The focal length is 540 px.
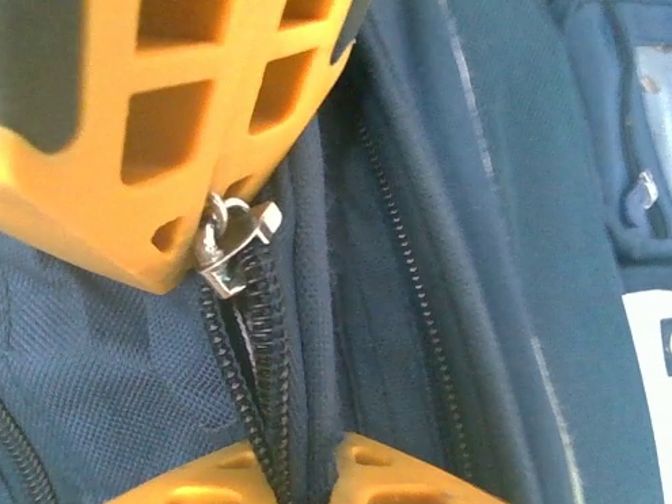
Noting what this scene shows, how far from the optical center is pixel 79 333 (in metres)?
0.096

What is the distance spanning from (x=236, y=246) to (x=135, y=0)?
0.122 feet

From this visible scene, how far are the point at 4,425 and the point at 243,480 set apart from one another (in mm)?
55

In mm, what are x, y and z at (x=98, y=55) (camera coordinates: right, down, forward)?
(-16, -14, 36)

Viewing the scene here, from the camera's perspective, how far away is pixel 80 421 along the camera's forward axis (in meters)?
0.095

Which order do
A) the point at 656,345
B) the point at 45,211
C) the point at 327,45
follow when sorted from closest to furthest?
1. the point at 45,211
2. the point at 327,45
3. the point at 656,345

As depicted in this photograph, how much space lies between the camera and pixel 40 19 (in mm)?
31

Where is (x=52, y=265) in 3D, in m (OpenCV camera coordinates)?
(-0.053, 0.003, 0.096)

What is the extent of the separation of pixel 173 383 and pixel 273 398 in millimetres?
30

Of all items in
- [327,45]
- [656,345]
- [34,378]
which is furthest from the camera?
[656,345]

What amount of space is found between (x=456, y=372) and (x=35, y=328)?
7.9 centimetres

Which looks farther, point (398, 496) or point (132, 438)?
point (132, 438)

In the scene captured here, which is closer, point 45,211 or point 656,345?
point 45,211

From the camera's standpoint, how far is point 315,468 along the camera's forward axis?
0.076 meters

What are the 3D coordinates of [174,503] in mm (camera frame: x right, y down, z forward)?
(-21, 33, 69)

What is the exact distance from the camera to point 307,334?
0.261ft

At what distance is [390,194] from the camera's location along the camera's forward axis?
102 mm

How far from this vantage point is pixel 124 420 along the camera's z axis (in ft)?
0.315

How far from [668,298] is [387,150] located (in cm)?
18.1

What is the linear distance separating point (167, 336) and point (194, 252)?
0.112 ft

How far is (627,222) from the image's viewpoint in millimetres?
223

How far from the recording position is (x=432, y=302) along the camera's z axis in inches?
3.97

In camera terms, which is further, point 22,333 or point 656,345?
point 656,345
